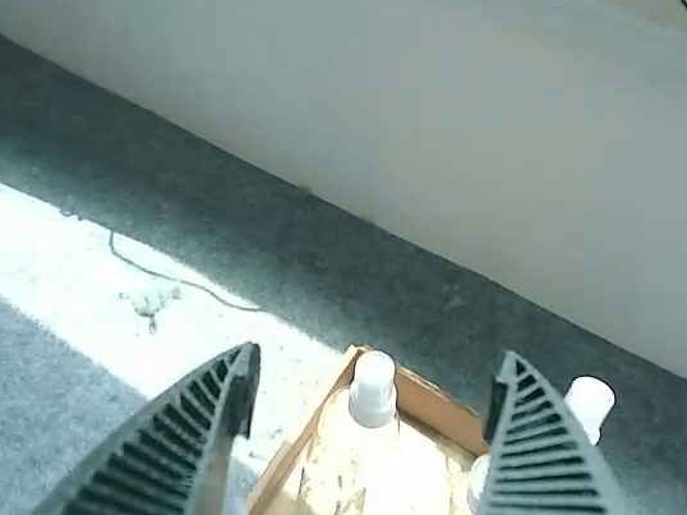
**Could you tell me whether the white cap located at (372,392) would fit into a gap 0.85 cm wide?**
No

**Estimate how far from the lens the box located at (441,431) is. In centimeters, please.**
37.9 cm or so.

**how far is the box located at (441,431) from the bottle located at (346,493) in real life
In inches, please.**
Somewhere around 3.0 in.

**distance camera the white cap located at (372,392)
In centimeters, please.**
About 25.0 cm.

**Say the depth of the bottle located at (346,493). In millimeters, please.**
Its depth is about 351 mm.

